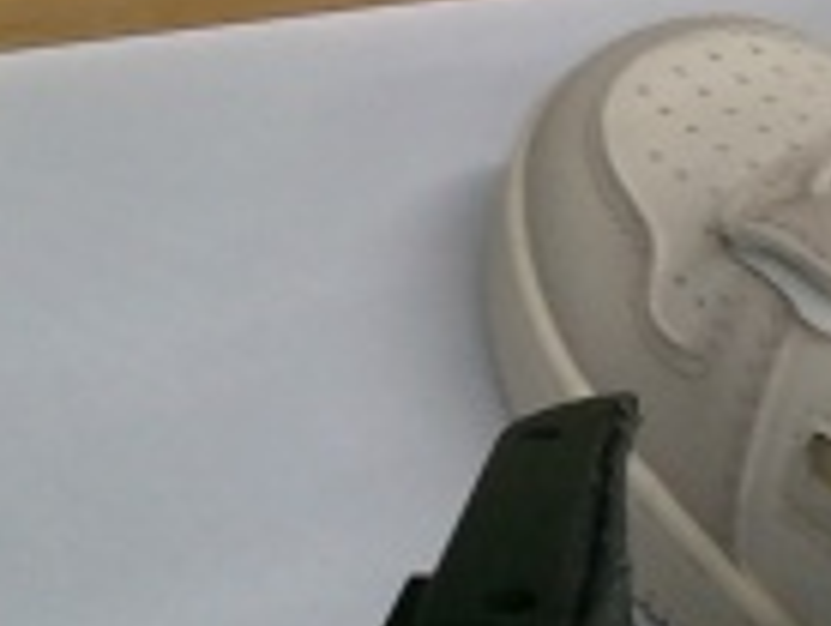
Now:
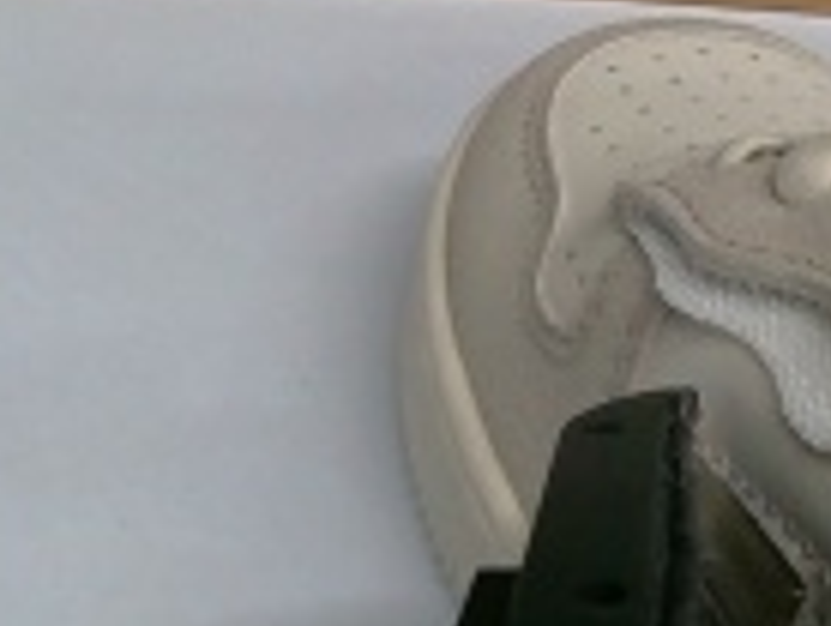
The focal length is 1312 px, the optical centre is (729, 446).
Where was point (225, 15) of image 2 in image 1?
[225, 71]
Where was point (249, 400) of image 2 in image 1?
[392, 432]
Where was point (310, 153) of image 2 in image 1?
[352, 192]
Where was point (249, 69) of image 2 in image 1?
[267, 121]
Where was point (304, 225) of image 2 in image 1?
[374, 261]
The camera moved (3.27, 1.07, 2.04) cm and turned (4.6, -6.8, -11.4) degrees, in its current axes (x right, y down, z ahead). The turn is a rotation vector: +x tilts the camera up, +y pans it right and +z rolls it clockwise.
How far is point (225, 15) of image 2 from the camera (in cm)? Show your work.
Same point in image 1: (225, 71)
Lens distortion: small
With the camera's turn undone = (225, 71) rotated by (-4.6, 6.8, 11.4) degrees = (473, 121)
Parallax in x = 473 - 225 = 248 px
Pixels from centre = 473 - 729 = -256 px
Depth = (focal length * move right - pixels from centre * move ahead) / parallax = (1312 * 3.27 - (-256) * 2.04) / 248 = (4290.24 - (-522.24)) / 248 = 4812.48 / 248 = 19.4 cm
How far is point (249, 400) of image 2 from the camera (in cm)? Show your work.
Same point in image 1: (392, 432)
Lens distortion: small
With the camera's turn undone = (392, 432) rotated by (-4.6, 6.8, 11.4) degrees = (552, 486)
Parallax in x = 552 - 249 = 303 px
Pixels from centre = 552 - 729 = -177 px
Depth = (focal length * move right - pixels from centre * move ahead) / parallax = (1312 * 3.27 - (-177) * 2.04) / 303 = (4290.24 - (-361.08)) / 303 = 4651.32 / 303 = 15.4 cm
